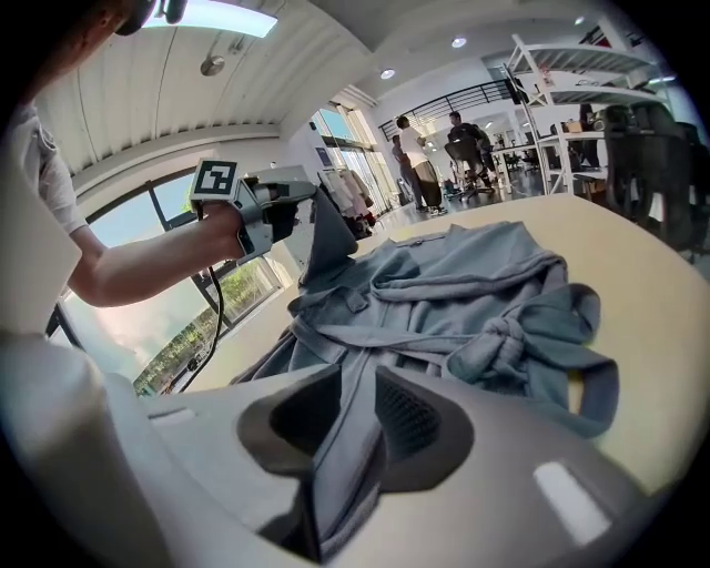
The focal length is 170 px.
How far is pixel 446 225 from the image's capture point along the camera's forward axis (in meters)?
0.46

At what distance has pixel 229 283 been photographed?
1.92m

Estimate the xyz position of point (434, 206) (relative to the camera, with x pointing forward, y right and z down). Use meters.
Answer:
(2.534, 1.301, -1.306)

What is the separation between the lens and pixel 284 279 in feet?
7.48

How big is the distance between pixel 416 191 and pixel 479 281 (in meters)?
3.55

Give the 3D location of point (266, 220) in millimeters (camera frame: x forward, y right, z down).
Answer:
(234, -141, -100)

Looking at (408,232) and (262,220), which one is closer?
(262,220)

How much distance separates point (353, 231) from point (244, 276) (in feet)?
6.74

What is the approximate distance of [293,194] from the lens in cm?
23.5

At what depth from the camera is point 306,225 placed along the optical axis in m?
2.07

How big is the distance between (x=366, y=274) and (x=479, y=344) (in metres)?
0.29

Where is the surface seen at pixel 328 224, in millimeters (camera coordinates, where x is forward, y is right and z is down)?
(330, -58, -122)

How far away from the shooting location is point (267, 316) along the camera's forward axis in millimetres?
462

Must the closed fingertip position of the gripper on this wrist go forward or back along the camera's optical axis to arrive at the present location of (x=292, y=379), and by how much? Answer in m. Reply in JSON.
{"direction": "back", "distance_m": 0.030}

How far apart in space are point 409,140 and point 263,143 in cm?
236.6

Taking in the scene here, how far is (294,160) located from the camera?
244.2 cm

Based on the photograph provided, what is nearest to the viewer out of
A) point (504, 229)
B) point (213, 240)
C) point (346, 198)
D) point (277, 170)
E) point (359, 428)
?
point (359, 428)

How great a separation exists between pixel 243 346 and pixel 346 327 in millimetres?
322

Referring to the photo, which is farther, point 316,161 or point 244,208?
point 316,161

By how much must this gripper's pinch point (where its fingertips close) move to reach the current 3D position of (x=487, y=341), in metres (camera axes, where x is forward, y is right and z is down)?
(-0.002, 0.105, -0.010)

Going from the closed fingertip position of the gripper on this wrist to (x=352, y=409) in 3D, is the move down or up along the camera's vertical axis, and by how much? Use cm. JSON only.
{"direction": "down", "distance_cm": 6.1}

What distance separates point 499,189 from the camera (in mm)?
2395

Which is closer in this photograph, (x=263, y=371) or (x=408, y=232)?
(x=263, y=371)

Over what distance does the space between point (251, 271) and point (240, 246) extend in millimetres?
2410

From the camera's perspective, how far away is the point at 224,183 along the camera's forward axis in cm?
16.3

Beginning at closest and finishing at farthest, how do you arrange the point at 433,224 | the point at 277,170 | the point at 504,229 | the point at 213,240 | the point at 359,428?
the point at 359,428 → the point at 213,240 → the point at 504,229 → the point at 433,224 → the point at 277,170

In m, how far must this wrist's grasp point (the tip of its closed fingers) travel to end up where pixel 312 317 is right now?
0.20
